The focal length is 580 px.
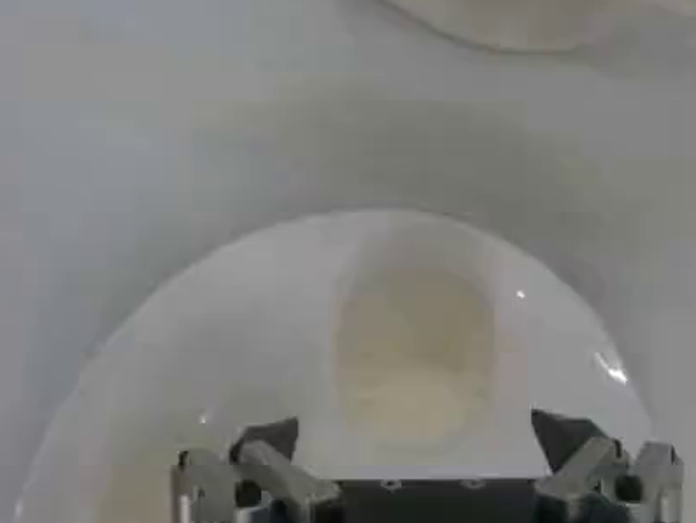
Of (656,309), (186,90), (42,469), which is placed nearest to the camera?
(42,469)

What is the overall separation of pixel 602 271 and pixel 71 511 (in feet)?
1.00

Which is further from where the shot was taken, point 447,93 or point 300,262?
point 447,93

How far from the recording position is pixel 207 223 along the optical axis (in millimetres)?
287

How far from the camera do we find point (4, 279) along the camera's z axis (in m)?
0.26

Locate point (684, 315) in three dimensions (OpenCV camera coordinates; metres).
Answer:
(0.215, 0.034, 0.352)

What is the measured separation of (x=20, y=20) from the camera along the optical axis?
278 mm

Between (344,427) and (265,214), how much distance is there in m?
0.11

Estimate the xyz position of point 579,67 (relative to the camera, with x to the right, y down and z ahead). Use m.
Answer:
(0.143, -0.119, 0.353)

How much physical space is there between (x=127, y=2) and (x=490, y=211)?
0.21 meters

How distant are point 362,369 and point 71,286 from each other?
0.458 feet

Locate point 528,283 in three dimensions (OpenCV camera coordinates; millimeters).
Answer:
(98, 12, 306)

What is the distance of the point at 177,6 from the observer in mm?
297

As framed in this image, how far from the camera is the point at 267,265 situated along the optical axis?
10.96 inches

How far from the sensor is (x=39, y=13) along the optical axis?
0.920 feet

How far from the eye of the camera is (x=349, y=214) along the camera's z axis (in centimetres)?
28.8

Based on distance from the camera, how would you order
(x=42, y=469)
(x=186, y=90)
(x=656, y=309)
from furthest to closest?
(x=656, y=309), (x=186, y=90), (x=42, y=469)

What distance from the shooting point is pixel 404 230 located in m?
0.29

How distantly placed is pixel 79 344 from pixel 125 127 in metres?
0.10

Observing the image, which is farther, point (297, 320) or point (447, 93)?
point (447, 93)

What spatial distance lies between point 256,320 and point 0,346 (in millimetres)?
108

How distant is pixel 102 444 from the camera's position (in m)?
0.26

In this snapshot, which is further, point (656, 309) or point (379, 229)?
point (656, 309)
